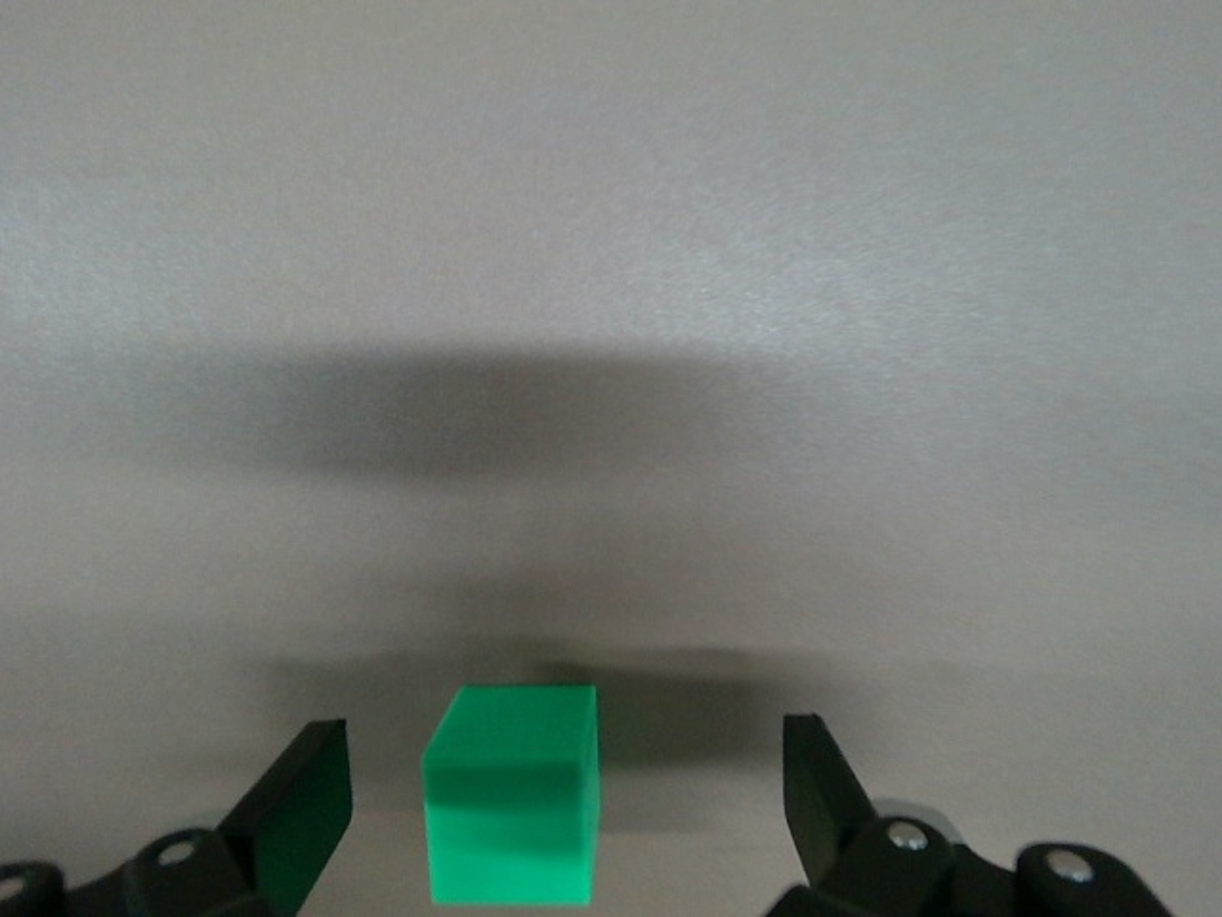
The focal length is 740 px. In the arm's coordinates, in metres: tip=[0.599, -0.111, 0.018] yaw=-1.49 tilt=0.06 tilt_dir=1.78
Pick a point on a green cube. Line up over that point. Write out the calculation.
Green cube: pixel (510, 795)
Spot straight below the gripper: (567, 730)
Offset right in the picture ≈ -0.009 m
Offset up in the picture ≈ -0.005 m
Picture right, in the arm's axes = (cos(yaw), sin(yaw)) = (cos(-1.49), sin(-1.49)) = (0.081, -0.997)
Picture up, in the arm's axes = (-sin(yaw), cos(yaw)) = (0.997, 0.081)
Move = offset right × picture right + offset up × picture up = -0.009 × (0.081, -0.997) + (-0.005) × (0.997, 0.081) = (-0.006, 0.009) m
Goal = tip + move = (0.599, -0.111) + (-0.006, 0.009) = (0.593, -0.102) m
Length of the move = √((-0.006)² + 0.009²) = 0.011 m
Already lined up (within 0.02 m)? 0.011 < 0.02, so yes
